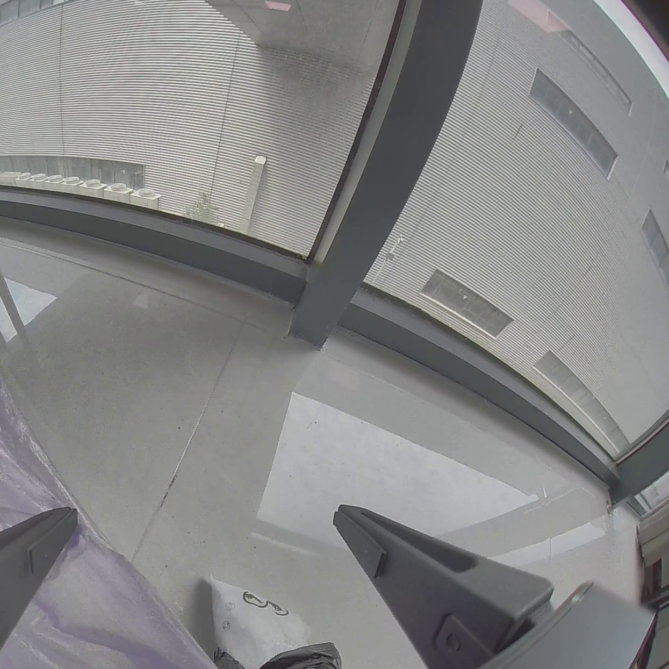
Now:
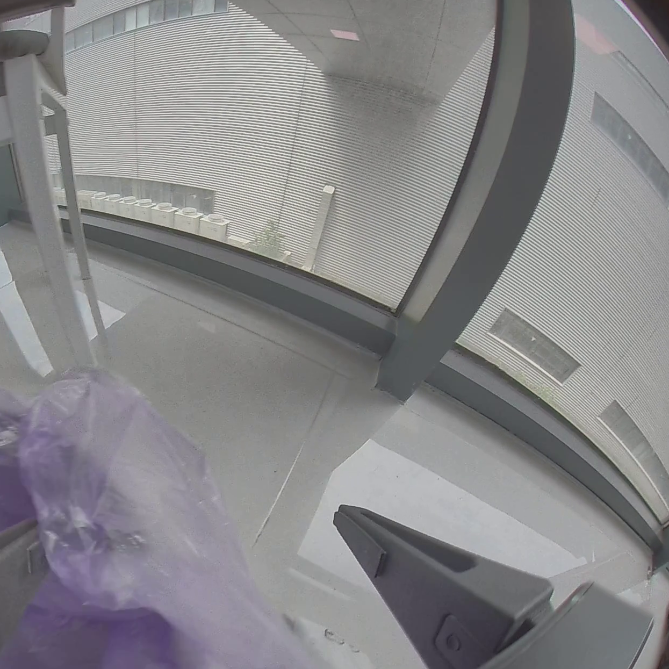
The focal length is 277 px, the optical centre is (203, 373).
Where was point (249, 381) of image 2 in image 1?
[152, 339]
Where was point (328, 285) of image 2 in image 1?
[238, 238]
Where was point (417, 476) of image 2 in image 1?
[338, 422]
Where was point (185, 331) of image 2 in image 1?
[88, 296]
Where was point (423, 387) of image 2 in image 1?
[340, 332]
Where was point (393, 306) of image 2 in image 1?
[305, 253]
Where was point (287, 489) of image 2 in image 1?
[193, 446]
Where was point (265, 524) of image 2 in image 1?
[170, 484]
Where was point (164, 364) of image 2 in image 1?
[64, 330]
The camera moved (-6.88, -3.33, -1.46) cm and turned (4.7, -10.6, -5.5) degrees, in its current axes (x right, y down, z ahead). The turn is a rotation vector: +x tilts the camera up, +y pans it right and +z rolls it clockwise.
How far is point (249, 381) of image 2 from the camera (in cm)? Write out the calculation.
Match in image 1: (152, 339)
Lens distortion: small
With the camera's turn undone = (152, 339) rotated by (-4.7, 10.6, 5.5) degrees = (206, 360)
Parallax in x = 206 - 249 = -43 px
Pixels from centre = 206 - 203 = 3 px
Depth = (focal length × move right - pixels from centre × move ahead) / parallax = (277 × (-6.88) - 3 × (-1.46)) / (-43) = (-1905.76 - (-4.38)) / (-43) = -1901.38 / (-43) = 44.2 cm
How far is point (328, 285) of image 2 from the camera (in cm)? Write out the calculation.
Match in image 1: (238, 238)
Lens distortion: too large to triangulate
Depth by eye ≈ 53.5 cm
